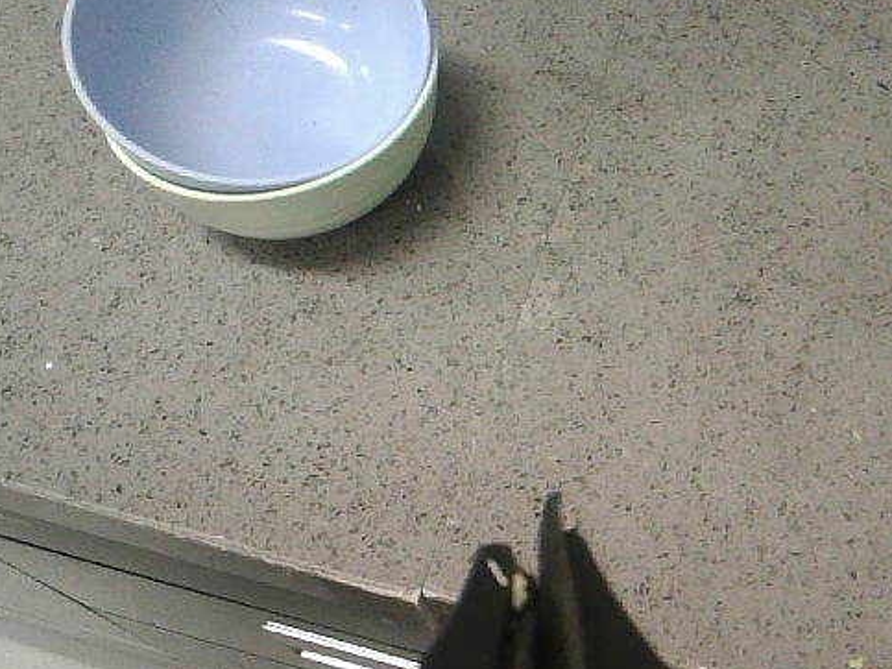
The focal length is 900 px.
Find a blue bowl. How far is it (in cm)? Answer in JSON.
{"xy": [246, 65], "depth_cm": 38.1}
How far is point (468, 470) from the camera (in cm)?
31.9
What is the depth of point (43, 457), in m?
0.34
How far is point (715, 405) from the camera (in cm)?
32.4
